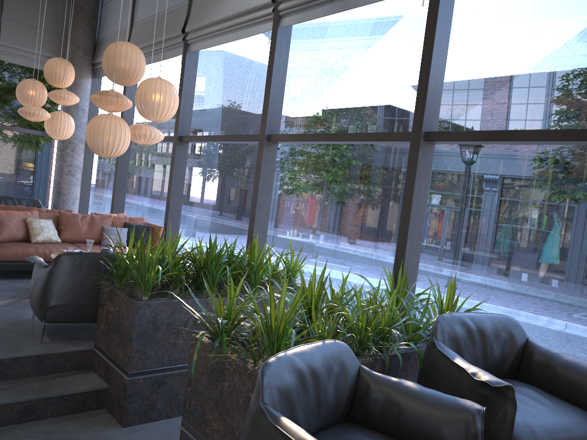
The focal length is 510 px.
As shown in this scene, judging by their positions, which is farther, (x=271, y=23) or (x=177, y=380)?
(x=271, y=23)

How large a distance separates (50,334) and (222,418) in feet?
7.58

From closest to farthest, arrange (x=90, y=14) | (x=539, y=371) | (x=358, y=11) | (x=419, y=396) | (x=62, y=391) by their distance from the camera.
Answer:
(x=419, y=396) < (x=539, y=371) < (x=62, y=391) < (x=358, y=11) < (x=90, y=14)

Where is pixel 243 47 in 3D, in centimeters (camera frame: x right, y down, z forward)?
(-62, -215, 635)

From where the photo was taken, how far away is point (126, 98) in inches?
231

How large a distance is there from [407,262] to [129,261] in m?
2.20

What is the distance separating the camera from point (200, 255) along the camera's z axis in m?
4.16

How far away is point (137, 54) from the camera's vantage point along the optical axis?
219 inches

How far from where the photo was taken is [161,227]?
7.15 metres

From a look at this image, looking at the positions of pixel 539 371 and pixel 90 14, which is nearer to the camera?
pixel 539 371

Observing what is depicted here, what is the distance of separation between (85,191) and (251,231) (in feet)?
19.4

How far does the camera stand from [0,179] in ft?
55.8

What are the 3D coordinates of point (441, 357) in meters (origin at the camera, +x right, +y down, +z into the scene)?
(0.82, 0.76, 2.82)

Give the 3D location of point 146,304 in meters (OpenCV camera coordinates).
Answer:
(-1.03, 0.59, 3.57)

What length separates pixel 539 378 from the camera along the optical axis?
10.0 feet

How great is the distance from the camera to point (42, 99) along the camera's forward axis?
8.35 m

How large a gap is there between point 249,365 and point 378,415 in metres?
0.67

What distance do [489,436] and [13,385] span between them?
3159mm

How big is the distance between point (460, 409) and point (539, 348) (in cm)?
118

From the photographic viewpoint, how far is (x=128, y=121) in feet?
28.7

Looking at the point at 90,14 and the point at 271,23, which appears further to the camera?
the point at 90,14

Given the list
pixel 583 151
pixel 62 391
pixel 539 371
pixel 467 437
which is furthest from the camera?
pixel 62 391

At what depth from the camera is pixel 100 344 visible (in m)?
3.99
